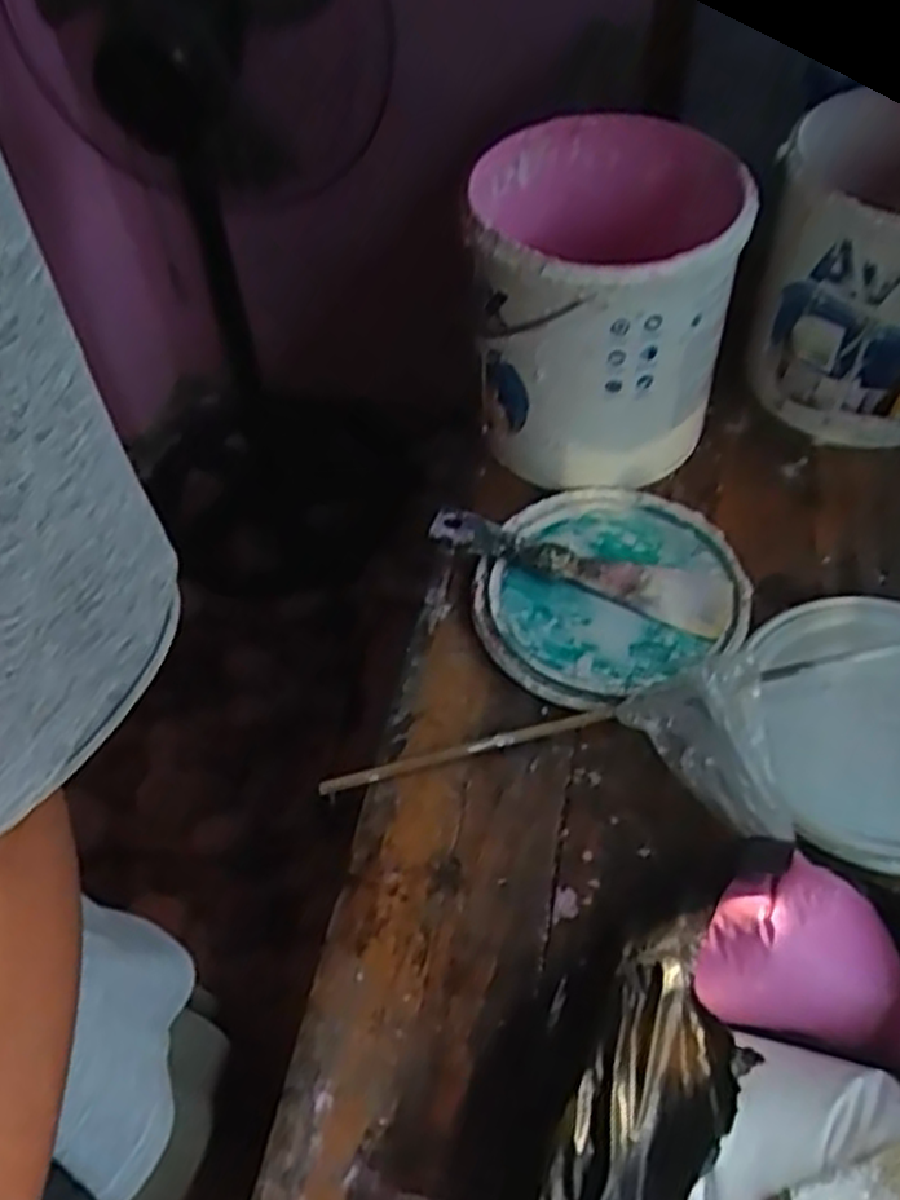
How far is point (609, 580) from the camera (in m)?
0.63
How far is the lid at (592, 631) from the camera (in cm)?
63.7
